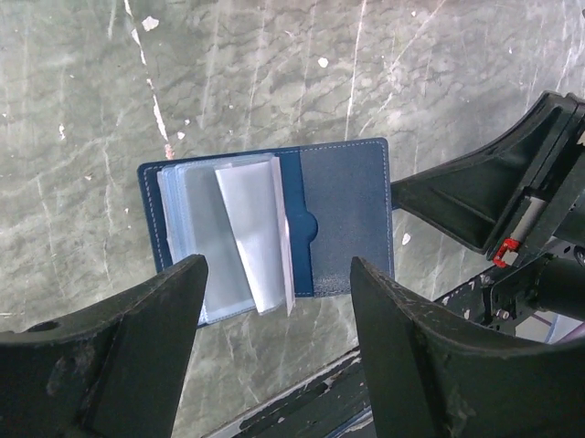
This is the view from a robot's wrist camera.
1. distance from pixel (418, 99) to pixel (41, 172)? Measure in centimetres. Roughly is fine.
27
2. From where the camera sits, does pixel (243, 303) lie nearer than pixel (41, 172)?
no
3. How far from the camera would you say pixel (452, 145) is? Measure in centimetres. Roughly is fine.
32
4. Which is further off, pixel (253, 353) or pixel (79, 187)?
pixel (253, 353)
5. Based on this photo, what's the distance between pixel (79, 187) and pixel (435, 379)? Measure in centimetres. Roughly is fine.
19
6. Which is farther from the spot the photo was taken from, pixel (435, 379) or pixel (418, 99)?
pixel (418, 99)
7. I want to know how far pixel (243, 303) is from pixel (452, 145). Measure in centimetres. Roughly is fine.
23
